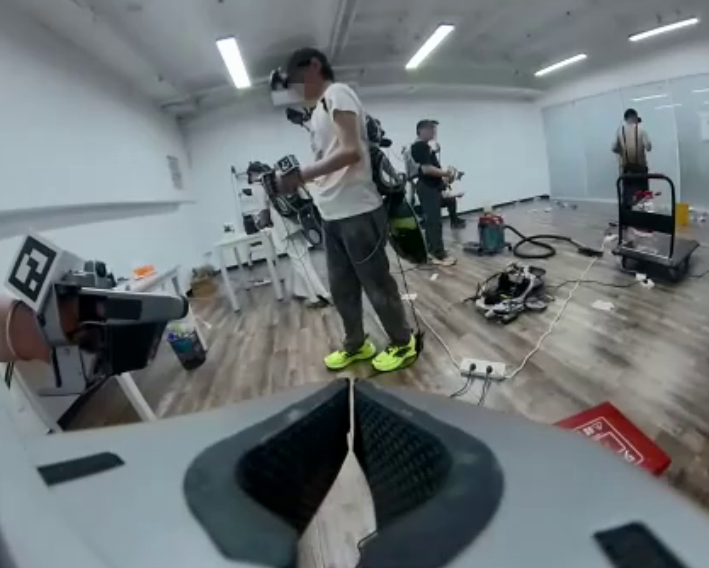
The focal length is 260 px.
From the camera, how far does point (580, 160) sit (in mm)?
4267

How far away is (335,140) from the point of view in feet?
3.24

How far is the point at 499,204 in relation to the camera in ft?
18.04

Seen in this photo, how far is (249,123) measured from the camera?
4036mm

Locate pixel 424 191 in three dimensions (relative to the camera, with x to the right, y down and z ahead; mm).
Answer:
(822, -1077, 2836)

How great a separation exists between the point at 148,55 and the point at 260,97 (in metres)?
2.31

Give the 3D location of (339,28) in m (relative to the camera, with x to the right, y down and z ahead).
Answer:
(-0.205, -3.438, 2.518)

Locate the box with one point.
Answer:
[611,439]

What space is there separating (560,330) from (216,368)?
7.600 ft

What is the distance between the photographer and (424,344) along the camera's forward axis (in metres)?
1.59

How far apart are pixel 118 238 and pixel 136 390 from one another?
2008 millimetres

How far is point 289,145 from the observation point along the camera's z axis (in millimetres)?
4306

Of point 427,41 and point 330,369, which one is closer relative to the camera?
point 330,369

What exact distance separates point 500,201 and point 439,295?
15.683ft

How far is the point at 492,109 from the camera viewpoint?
4760mm

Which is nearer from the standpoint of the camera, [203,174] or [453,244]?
[453,244]

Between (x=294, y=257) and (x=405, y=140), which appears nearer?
(x=294, y=257)

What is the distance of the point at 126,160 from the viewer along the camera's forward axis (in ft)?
7.33
